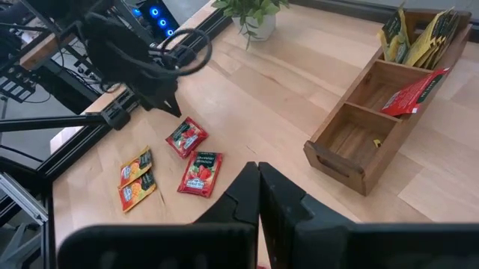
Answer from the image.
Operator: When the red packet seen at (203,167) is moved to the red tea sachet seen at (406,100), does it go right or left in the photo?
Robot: right
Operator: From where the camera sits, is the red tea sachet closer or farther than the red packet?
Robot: closer
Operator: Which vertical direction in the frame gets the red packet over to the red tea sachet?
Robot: up
